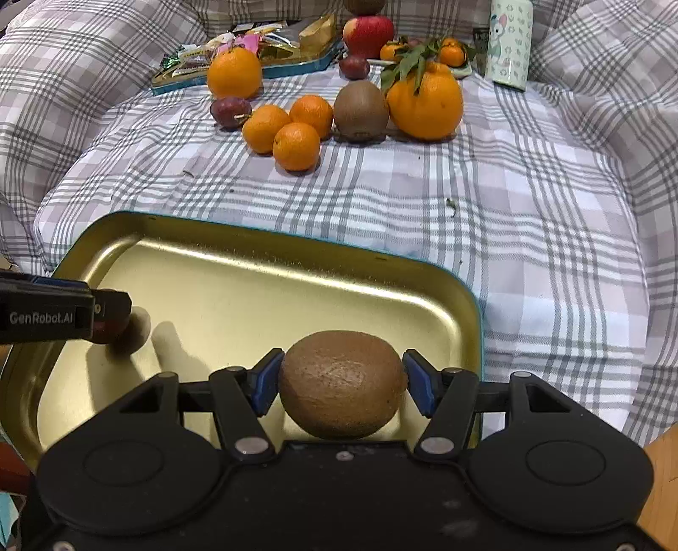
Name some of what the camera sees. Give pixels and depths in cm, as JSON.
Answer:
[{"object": "brown kiwi", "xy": [342, 383], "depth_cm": 10.3}, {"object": "plum", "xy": [110, 335], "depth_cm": 15.4}]

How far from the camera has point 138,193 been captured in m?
0.236

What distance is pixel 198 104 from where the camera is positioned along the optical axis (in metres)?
0.336

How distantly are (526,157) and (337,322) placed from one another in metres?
0.232

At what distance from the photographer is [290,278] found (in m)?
0.207

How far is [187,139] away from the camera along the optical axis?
290 millimetres

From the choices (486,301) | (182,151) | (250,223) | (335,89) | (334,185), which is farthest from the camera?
(335,89)

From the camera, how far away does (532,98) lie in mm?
335

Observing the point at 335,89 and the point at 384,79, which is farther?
the point at 335,89

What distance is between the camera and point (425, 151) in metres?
0.250

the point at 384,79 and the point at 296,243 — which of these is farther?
the point at 384,79

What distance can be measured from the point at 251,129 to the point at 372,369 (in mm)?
223

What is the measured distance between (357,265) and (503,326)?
0.325 feet

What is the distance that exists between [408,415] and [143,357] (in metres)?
0.171

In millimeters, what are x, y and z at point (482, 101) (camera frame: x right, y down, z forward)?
(164, -216, 315)

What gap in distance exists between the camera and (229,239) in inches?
8.12

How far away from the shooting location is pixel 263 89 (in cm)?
34.0

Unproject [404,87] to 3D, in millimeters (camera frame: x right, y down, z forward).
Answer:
(46, -155, 220)
